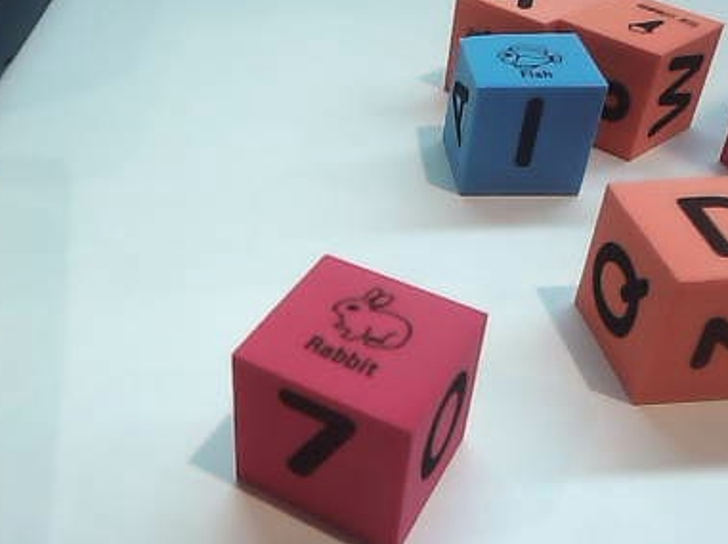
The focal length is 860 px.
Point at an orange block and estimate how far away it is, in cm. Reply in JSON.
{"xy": [711, 289], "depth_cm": 24.5}
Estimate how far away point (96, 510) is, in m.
0.24
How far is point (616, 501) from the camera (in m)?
0.24
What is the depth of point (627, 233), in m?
0.27
